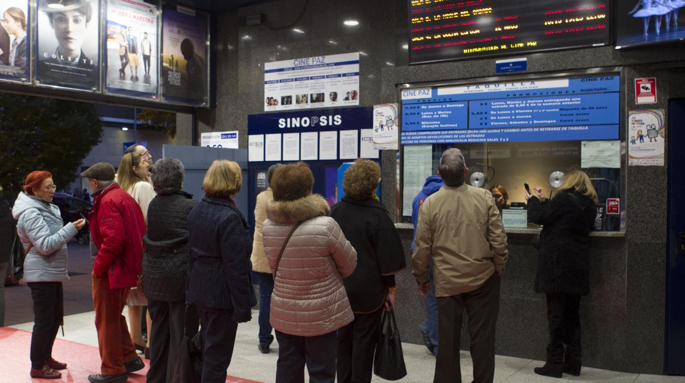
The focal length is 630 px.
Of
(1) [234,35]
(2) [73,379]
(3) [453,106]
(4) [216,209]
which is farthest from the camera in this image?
(1) [234,35]

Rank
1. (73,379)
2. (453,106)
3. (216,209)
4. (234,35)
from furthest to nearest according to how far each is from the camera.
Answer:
1. (234,35)
2. (453,106)
3. (73,379)
4. (216,209)

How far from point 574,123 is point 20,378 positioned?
525cm

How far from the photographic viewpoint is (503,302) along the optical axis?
5.97m

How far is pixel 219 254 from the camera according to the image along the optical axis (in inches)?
157

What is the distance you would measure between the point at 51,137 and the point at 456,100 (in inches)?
595

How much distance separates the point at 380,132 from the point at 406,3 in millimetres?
1400

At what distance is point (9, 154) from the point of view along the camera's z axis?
55.4 ft

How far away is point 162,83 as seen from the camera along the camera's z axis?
26.1 ft

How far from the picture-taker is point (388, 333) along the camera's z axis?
162 inches

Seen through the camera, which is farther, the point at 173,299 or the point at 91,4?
the point at 91,4

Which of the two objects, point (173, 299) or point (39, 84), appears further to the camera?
point (39, 84)

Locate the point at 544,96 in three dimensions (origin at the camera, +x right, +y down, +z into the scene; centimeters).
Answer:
(186, -87, 577)

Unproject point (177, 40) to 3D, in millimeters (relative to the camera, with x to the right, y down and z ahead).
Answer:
(-2148, -1963, 8133)

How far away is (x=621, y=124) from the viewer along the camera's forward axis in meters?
5.45

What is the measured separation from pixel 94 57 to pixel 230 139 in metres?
2.02

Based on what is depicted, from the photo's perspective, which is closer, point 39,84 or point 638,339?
point 638,339

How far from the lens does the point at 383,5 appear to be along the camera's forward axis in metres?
7.08

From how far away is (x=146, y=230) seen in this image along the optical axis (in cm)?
509

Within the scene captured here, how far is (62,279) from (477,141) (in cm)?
397

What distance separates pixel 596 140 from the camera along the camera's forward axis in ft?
18.2

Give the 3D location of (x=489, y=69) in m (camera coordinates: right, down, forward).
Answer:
(1.41, -1.16, 5.98)

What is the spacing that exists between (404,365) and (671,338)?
106 inches
